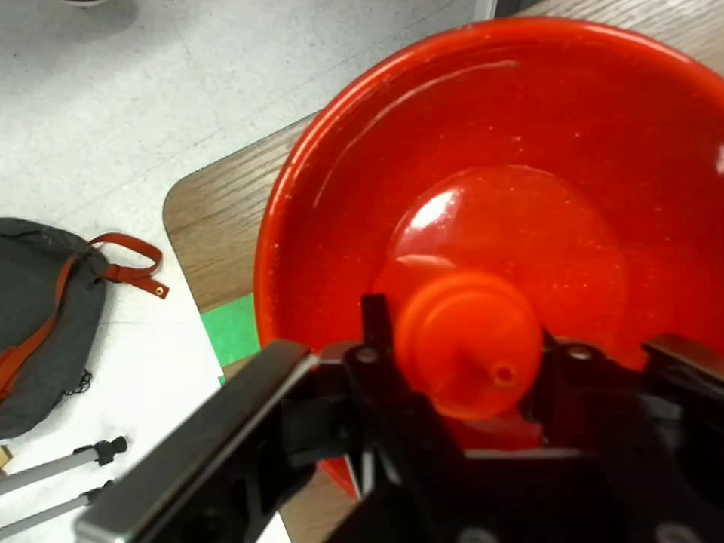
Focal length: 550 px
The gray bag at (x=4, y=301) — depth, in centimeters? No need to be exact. approx. 96 cm
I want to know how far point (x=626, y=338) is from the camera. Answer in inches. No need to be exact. approx. 8 in
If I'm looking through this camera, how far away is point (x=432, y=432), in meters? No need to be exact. approx. 0.09 m
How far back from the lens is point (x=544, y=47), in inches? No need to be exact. approx. 6 in
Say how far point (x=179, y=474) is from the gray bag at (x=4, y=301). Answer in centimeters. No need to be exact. approx. 106 cm
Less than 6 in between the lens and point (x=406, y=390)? yes
